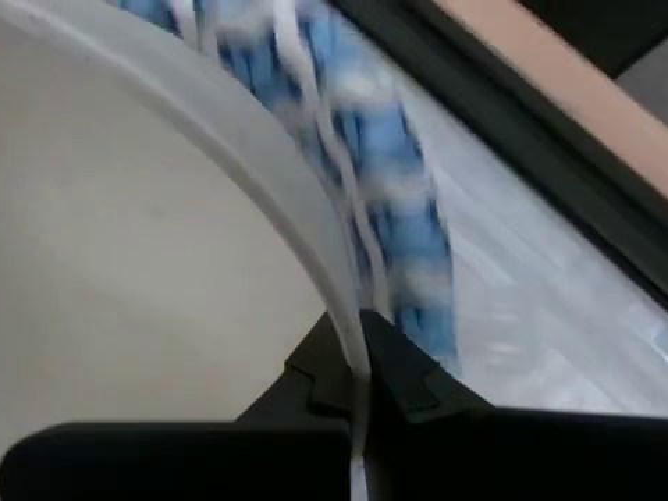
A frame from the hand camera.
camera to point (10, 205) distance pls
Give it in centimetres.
about 12.3 cm
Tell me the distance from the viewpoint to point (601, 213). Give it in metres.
about 0.155 m
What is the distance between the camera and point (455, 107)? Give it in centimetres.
about 16.5 cm
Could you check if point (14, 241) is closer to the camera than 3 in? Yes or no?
no
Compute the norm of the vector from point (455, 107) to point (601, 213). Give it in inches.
about 2.4 in
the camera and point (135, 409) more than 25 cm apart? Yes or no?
no
